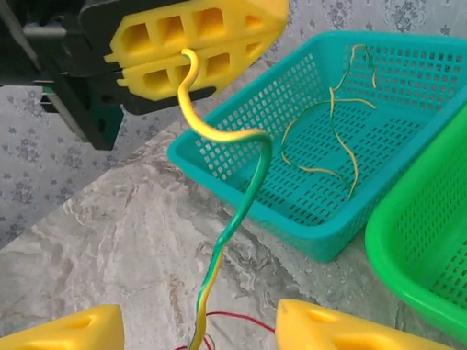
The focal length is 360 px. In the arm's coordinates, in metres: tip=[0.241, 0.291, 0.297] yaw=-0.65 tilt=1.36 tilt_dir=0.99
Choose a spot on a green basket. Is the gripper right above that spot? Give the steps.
Green basket: pixel (427, 228)
Where the gripper would land: below the image
Offset right in the image ≈ 0.159 m
Offset up in the image ≈ 0.192 m
Image right, in the arm's axes = (cos(yaw), sin(yaw)) = (cos(-0.65), sin(-0.65)) = (0.796, -0.605)
Image up, in the arm's axes = (-sin(yaw), cos(yaw)) = (0.605, 0.796)
Move = offset right · image right + offset up · image up = 0.159 · (0.796, -0.605) + 0.192 · (0.605, 0.796) = (0.243, 0.057) m
Goal = tip + move = (0.241, 0.291) + (0.243, 0.057) = (0.484, 0.348) m
Length of the move = √(0.243² + 0.057²) = 0.250 m
Lined up (within 0.02 m)? 0.250 ≥ 0.02, so no
